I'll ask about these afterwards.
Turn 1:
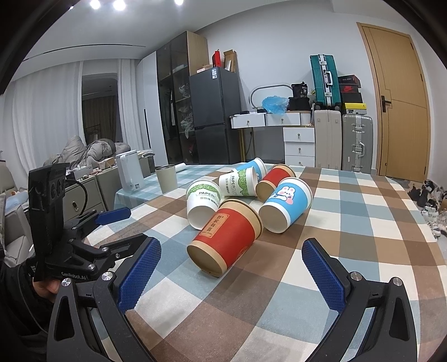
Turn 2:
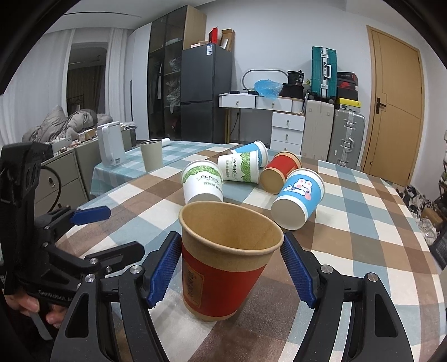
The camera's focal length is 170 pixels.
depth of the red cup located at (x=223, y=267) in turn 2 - 0.08 m.
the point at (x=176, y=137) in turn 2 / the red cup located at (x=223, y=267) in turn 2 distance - 3.34 m.
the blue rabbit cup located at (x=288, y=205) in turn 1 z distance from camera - 0.27 m.
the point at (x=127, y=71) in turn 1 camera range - 2.76 m.
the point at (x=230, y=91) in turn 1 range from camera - 2.41 m.
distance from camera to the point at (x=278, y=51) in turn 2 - 1.89 m.
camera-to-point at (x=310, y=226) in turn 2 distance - 0.26 m.
